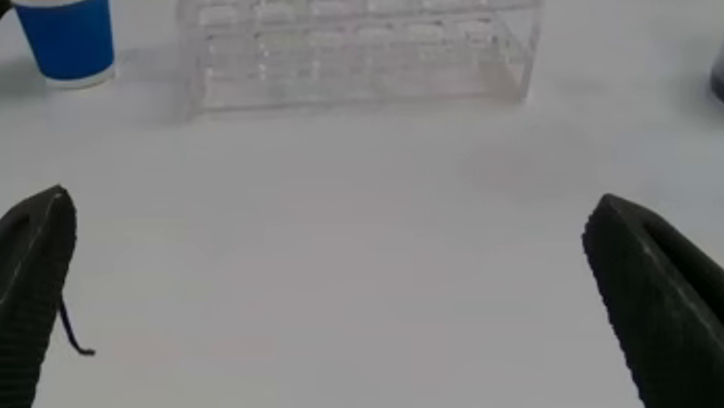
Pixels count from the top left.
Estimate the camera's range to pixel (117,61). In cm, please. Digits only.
53.1

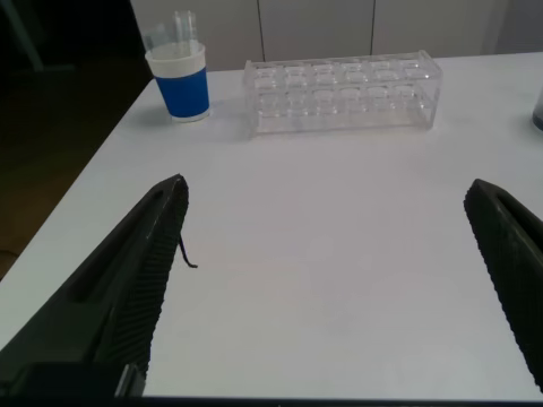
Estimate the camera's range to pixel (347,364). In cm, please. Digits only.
24.5

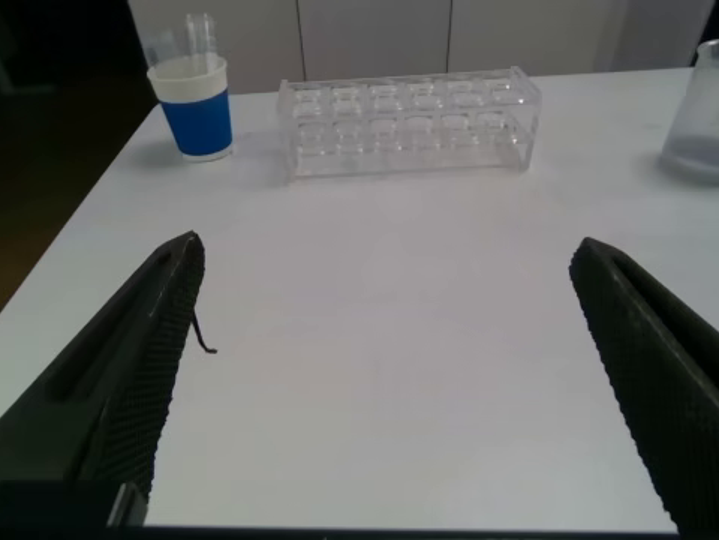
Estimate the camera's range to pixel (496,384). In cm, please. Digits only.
29.1

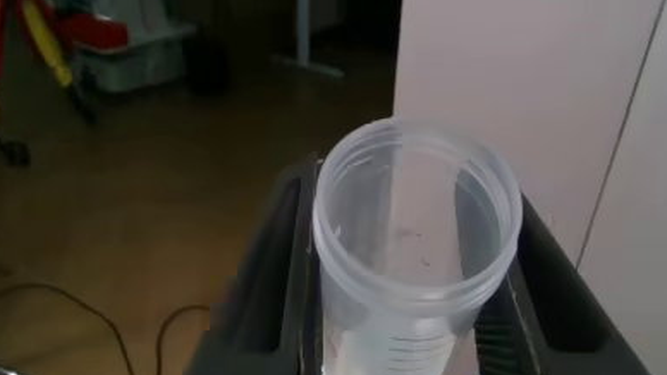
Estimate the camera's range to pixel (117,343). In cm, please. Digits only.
152.4

